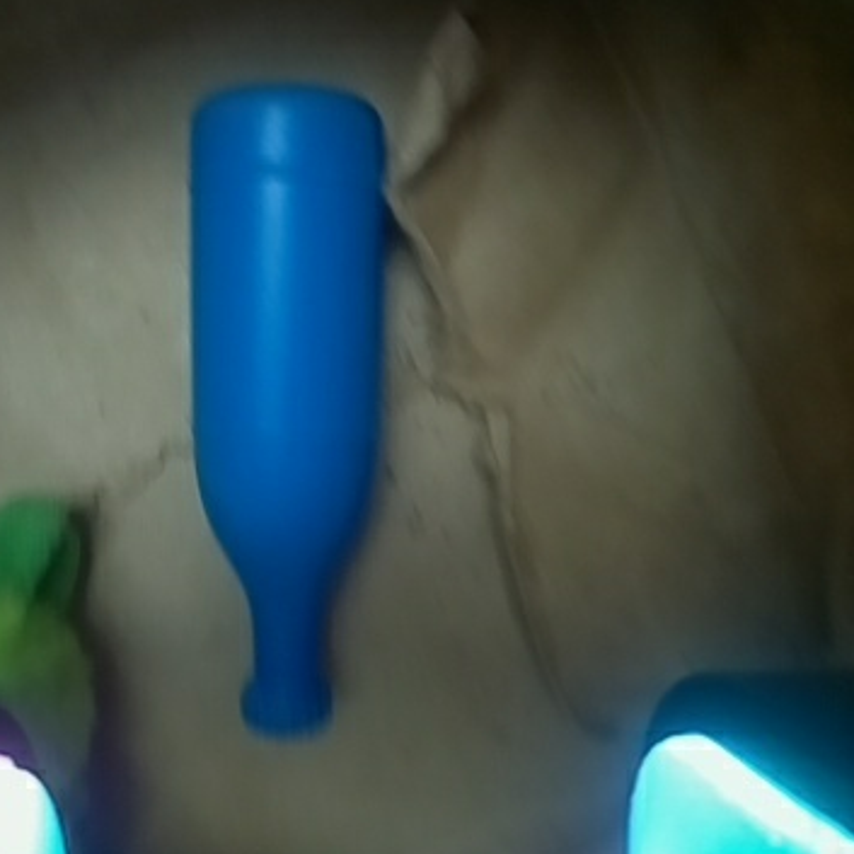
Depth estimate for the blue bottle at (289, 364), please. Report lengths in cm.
Roughly 13.3 cm from the viewpoint.

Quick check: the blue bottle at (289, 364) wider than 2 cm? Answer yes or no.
yes

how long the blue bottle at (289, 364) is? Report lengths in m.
About 0.113 m.

